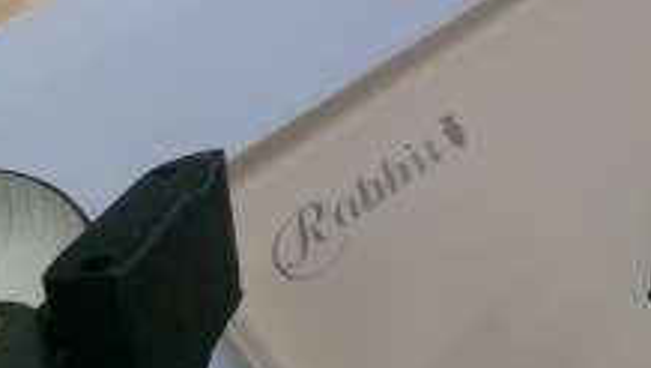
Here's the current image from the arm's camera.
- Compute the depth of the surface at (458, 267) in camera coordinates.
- 234 mm
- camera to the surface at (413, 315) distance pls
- 225 mm
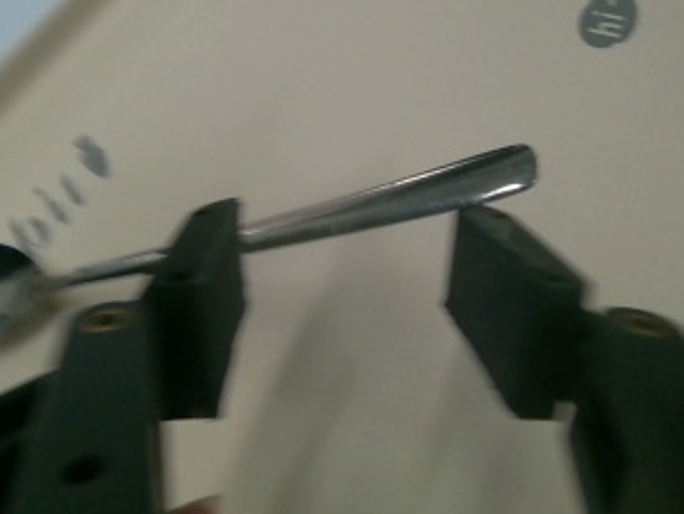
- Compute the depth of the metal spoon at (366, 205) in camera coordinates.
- 130 mm
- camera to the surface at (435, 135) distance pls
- 165 mm
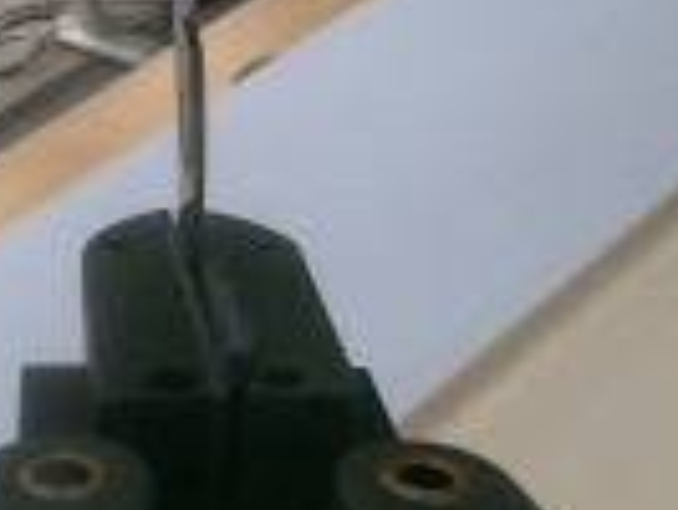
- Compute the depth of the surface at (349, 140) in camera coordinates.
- 489 mm
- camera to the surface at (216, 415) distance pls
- 89 mm
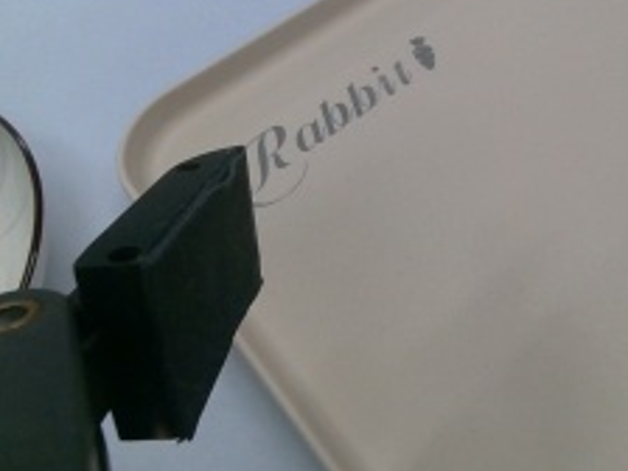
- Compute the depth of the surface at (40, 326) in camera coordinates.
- 75 mm
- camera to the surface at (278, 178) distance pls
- 227 mm
